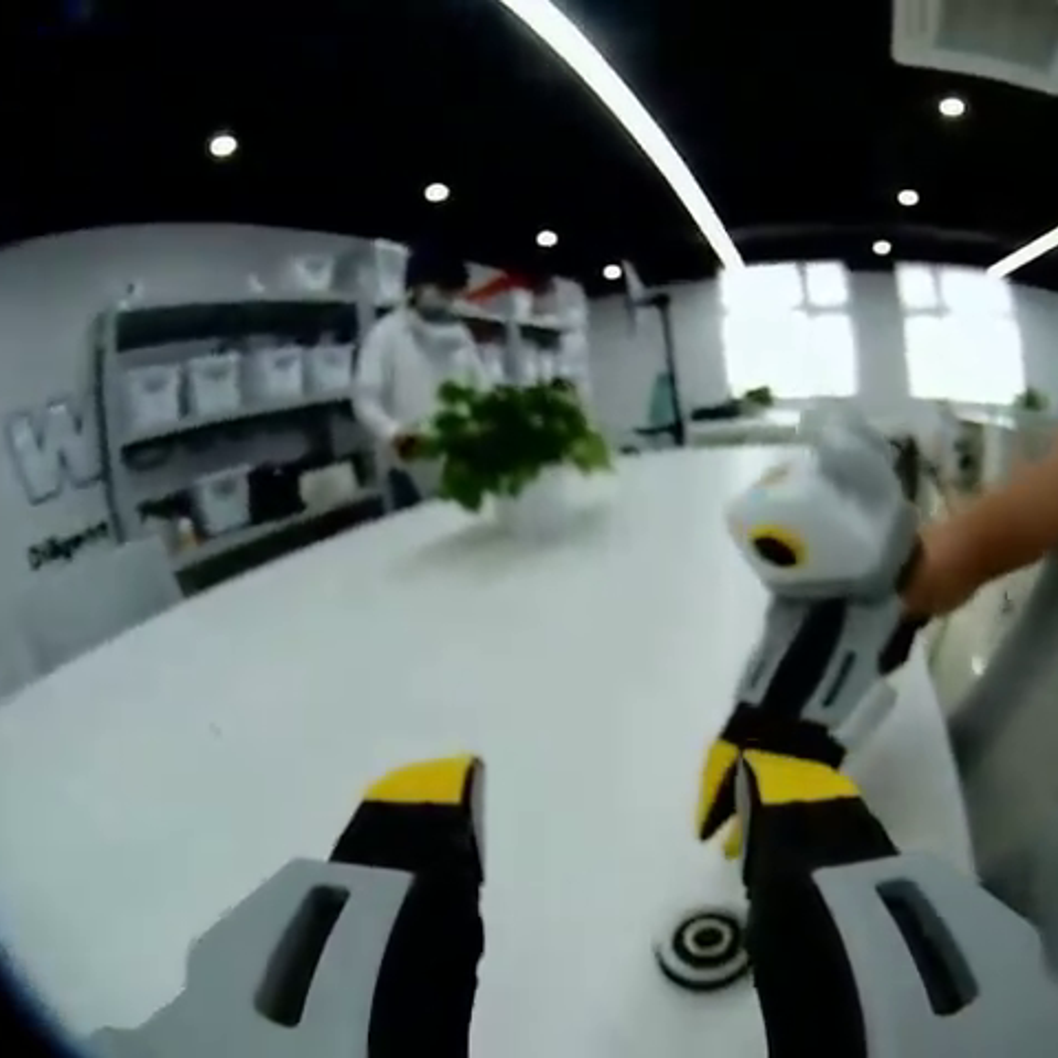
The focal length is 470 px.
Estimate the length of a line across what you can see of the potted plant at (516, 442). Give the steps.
Real size ≈ 25.3 cm
Edge pixels: (516, 386), (516, 527)
Size in pixels = 527 - 386 = 141 px
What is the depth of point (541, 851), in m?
0.220
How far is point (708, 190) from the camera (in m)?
3.139
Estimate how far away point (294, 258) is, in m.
1.614
